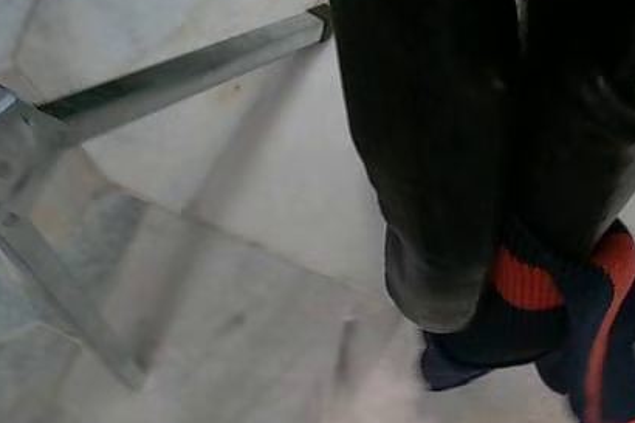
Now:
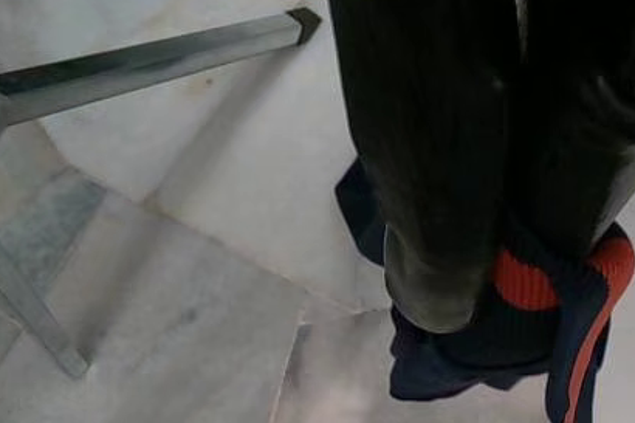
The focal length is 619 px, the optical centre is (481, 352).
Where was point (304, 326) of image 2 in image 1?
[349, 321]
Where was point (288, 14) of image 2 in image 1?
[310, 13]
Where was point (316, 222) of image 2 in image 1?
[353, 217]
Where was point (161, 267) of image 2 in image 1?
[206, 274]
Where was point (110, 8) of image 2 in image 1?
[136, 24]
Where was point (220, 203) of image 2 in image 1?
[258, 207]
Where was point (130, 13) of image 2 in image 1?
[156, 27]
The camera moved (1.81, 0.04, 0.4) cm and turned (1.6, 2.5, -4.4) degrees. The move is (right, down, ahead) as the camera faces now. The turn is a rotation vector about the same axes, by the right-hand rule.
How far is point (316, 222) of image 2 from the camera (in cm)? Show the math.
Same point in image 1: (353, 217)
Lens distortion: small
Corrected for the turn = (353, 217) rotated by (-1.6, -2.5, 4.4) degrees = (336, 223)
Parallax in x = 336 - 316 = 20 px
Pixels from centre = 336 - 481 = -145 px
Depth = (focal length × move right - pixels from centre × move ahead) / parallax = (619 × 1.81 - (-145) × 0.4) / 20 = (1120.39 - (-58)) / 20 = 1178.39 / 20 = 58.9 cm
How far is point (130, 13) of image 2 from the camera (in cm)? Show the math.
Same point in image 1: (156, 27)
Lens distortion: small
Corrected for the turn = (156, 27) rotated by (-1.6, -2.5, 4.4) degrees = (152, 16)
Parallax in x = 152 - 130 = 22 px
Pixels from centre = 152 - 481 = -329 px
Depth = (focal length × move right - pixels from centre × move ahead) / parallax = (619 × 1.81 - (-329) × 0.4) / 22 = (1120.39 - (-131.6)) / 22 = 1251.99 / 22 = 56.9 cm
